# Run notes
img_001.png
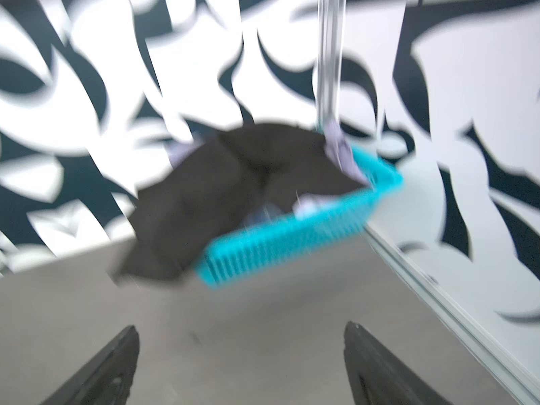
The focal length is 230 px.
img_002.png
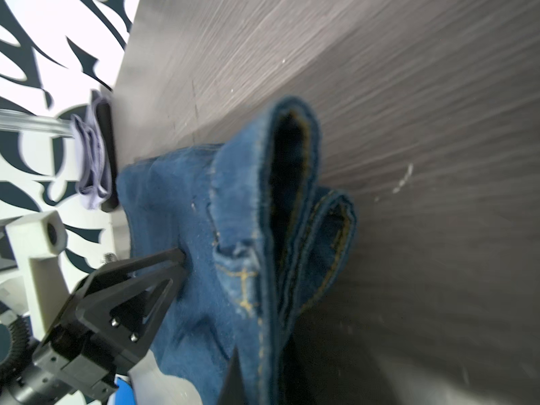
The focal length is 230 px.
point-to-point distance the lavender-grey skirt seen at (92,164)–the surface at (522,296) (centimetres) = 65.9
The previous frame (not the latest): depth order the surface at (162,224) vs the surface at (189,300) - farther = surface at (189,300)
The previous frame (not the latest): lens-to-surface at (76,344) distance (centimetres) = 29.4
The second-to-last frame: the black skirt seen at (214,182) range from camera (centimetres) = 33.4
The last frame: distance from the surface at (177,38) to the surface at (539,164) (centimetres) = 29.2
